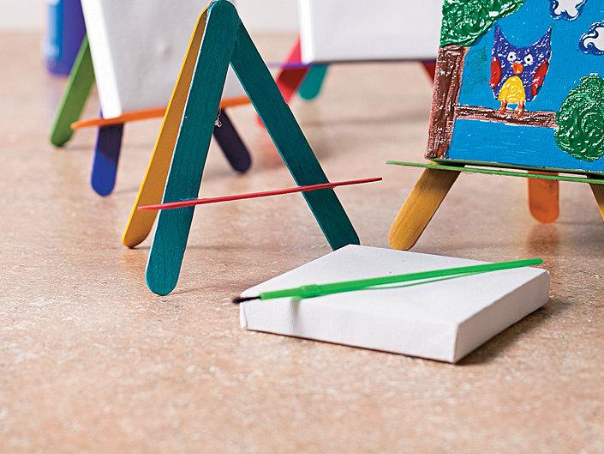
> How far away from the viewer does the popsicle stick easel at pixel [194, 143] sit, in inches? Tell me briefly.
The camera is 33.9 inches from the popsicle stick easel at pixel [194, 143].
> Estimate how far from the lens the yellow popsicle stick at pixel [164, 146] is. (in inches) Tell me briefly.
35.4 inches, roughly.
> What is the distance between the camera and the green paintbrush at pixel [385, 279], in inches? Tell me briefly.
It's about 32.0 inches away.
> how far away is the canvas lying flat at pixel [397, 306] from the camera in this shot
(in inches) Tell me briefly.
It's roughly 31.0 inches from the lens.
> farther from camera: the spot at [474, 310] than the spot at [126, 51]?
nope
> How far does the camera sit from the spot at [307, 311], in inches? Tell me briefly.
Somewhere near 31.3 inches.
